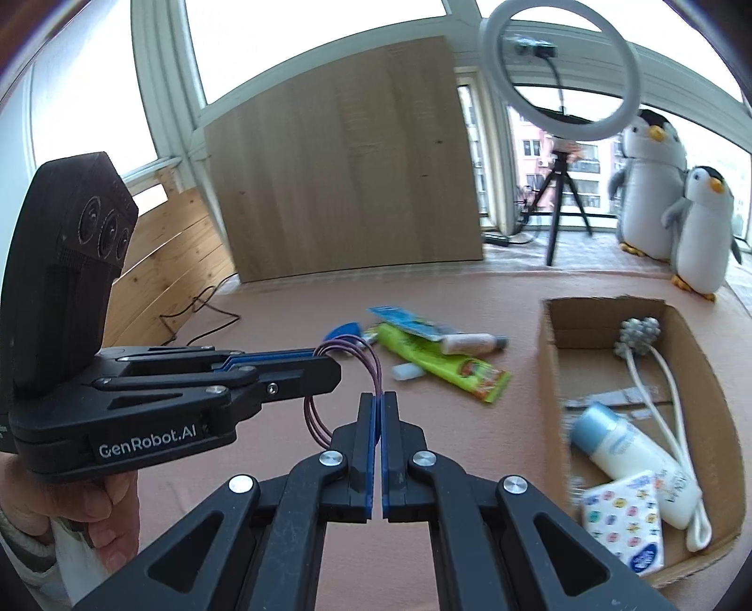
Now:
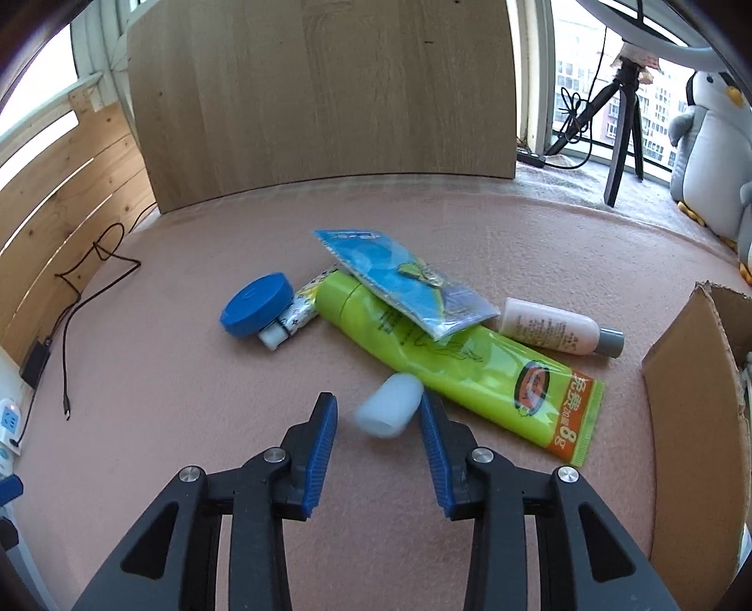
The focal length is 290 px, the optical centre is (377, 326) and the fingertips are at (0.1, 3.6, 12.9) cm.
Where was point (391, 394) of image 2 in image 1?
[404, 367]
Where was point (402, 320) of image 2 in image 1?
[413, 340]
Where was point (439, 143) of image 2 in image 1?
[435, 242]
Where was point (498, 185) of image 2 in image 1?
[472, 266]
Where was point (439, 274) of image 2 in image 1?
[432, 321]
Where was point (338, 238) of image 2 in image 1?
[379, 310]
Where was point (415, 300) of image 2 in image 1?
[422, 330]
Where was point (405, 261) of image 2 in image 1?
[416, 317]
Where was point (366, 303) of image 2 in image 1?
[398, 334]
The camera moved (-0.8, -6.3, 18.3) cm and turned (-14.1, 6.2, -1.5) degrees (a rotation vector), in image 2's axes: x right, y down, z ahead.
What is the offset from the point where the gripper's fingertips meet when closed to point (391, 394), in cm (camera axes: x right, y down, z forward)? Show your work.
Same point in image 1: (404, 367)
Lens distortion: small
Without the rotation = (404, 367) rotated by (14.1, -6.2, 1.5) degrees = (372, 295)
Shift in y = 295 - 394 = -99 px
Pixels from centre = 295 - 326 = -31 px
Depth = (focal length * move down - pixels from centre * move ahead) / shift = (290 * (-6.3) - (-31) * 18.3) / (-99) = (-1827 - (-567.3)) / (-99) = -1259.7 / (-99) = 12.7 cm
Right of the camera = (x - centre x) * depth / focal length = (391 - 377) * 12.7 / 290 = 0.6 cm
Down from the camera = (y - centre y) * depth / focal length = (394 - 326) * 12.7 / 290 = 3.0 cm
Offset = (right, down, depth) - fingertips = (0.6, 3.0, 12.7) - (0.1, 3.6, 12.9) = (0.5, -0.6, -0.2) cm
Between the fingers? yes
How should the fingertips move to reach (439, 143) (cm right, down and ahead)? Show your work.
Same point in image 1: (435, 242)
Lens distortion: too large to triangulate
Depth by eye ≈ 25.5 cm
Right of the camera ≈ 6.5 cm
Down from the camera ≈ -19.1 cm
Offset = (right, down, depth) - fingertips = (6.5, -19.1, 25.5) - (0.1, 3.6, 12.9) = (6.4, -22.7, 12.6) cm
Between the fingers? no
